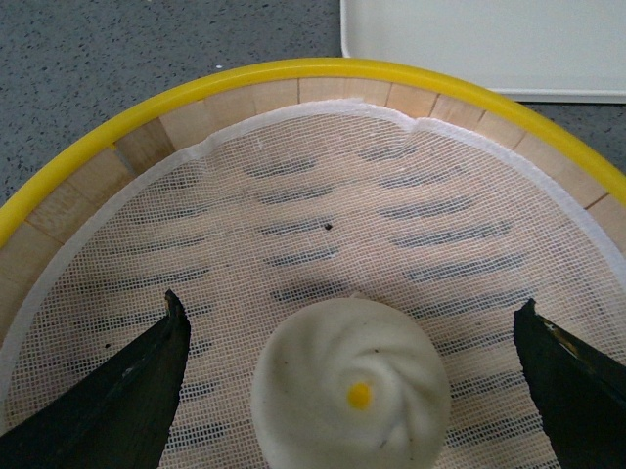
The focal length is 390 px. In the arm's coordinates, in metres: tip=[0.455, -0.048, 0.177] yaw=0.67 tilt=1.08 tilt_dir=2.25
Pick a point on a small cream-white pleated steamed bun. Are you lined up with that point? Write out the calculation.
Small cream-white pleated steamed bun: pixel (351, 385)
Going straight down, the gripper lands at: (345, 328)
Gap right in the picture ≈ 0.001 m
Gap up in the picture ≈ -0.015 m
Picture right, in the arm's axes = (cos(yaw), sin(yaw)) = (cos(0.67), sin(0.67)) = (0.784, 0.621)
Picture up, in the arm's axes = (-sin(yaw), cos(yaw)) = (-0.621, 0.784)
Move = gap right × picture right + gap up × picture up = 0.001 × (0.784, 0.621) + (-0.015) × (-0.621, 0.784) = (0.010, -0.011) m
Target = tip + move = (0.455, -0.048) + (0.010, -0.011) = (0.465, -0.059) m
Length of the move = √(0.010² + (-0.011)²) = 0.015 m
Lined up (within 0.02 m)? 0.015 < 0.02, so yes
